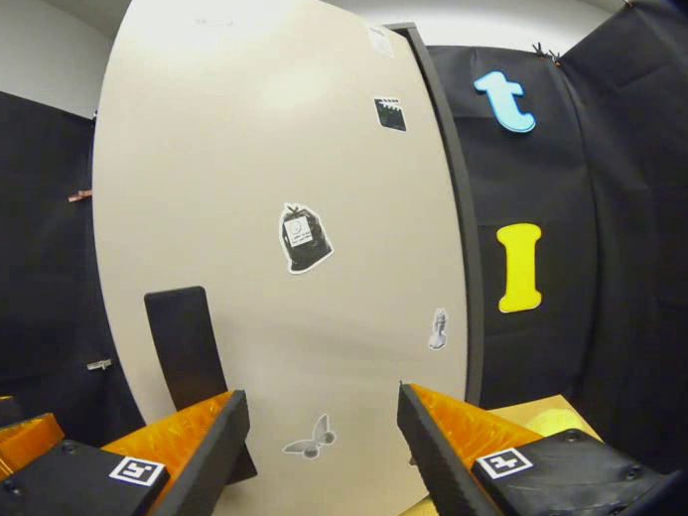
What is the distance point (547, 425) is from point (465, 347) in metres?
0.469

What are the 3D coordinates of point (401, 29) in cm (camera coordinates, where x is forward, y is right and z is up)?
(36.9, 10.2, 39.9)

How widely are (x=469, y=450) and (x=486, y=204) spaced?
3.360 ft

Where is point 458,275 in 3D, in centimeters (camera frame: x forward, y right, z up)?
(36.9, 13.9, -2.4)

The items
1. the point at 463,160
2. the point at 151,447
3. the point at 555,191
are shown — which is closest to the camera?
the point at 151,447

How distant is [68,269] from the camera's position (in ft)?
2.088

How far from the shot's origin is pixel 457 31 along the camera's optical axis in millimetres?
974

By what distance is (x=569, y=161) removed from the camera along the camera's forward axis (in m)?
0.931

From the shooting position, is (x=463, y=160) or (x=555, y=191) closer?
(x=463, y=160)

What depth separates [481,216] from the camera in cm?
97.4

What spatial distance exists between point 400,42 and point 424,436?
496 mm

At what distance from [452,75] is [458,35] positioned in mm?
313

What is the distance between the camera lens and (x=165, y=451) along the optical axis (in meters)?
0.078

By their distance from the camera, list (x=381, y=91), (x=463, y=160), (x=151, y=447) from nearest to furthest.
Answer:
(x=151, y=447), (x=381, y=91), (x=463, y=160)

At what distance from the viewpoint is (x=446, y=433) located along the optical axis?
0.320ft

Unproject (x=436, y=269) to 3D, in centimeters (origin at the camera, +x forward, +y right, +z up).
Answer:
(33.2, 9.9, -1.4)

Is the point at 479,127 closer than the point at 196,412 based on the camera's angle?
No

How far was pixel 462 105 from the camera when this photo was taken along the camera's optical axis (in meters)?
0.960

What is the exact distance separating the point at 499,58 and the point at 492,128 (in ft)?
1.387

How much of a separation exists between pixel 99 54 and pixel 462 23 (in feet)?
4.845

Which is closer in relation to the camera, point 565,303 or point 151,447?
point 151,447

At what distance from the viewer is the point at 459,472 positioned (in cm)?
7.0

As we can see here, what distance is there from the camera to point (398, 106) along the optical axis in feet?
1.022
